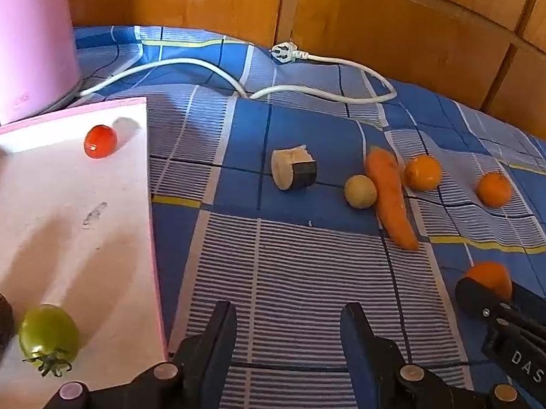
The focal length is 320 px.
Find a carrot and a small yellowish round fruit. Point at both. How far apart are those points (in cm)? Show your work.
Carrot: at (381, 166), depth ≈ 26.2 cm
Small yellowish round fruit: at (361, 192), depth ≈ 24.4 cm
Gap across the image ≈ 3.3 cm
Depth gap = 26.2 - 24.4 = 1.8 cm
Straight-line distance = sqrt(gap across the image^2 + depth gap^2) = sqrt(3.3^2 + 1.8^2) = 3.8 cm
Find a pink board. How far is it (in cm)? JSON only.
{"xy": [37, 220], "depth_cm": 18.2}
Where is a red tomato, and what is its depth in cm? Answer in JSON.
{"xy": [101, 139], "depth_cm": 22.3}
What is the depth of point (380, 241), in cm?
23.6
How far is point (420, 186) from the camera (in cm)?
28.0
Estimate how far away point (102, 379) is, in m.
0.129
